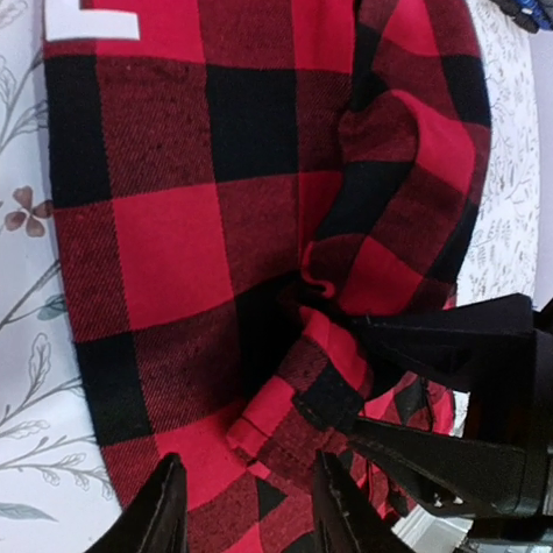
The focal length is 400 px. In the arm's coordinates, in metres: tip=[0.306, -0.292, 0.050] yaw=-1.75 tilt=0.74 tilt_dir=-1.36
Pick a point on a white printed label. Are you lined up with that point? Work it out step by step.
White printed label: at (68, 22)
Going straight down, the gripper lands at: (172, 409)
Error right in the image: about -0.031 m
Error up in the image: about 0.113 m
Image right, in the arm's axes = (cos(yaw), sin(yaw)) = (cos(-1.75), sin(-1.75)) = (-0.178, -0.984)
Image up, in the arm's axes = (-sin(yaw), cos(yaw)) = (0.984, -0.178)
Move = error right * image right + error up * image up = -0.031 * (-0.178, -0.984) + 0.113 * (0.984, -0.178) = (0.117, 0.010) m
Target = tip + move = (0.306, -0.292) + (0.117, 0.010) = (0.423, -0.282) m
Length of the move = sqrt(0.117^2 + 0.010^2) = 0.117 m
Lined up (within 0.02 m)? 0.117 >= 0.02, so no
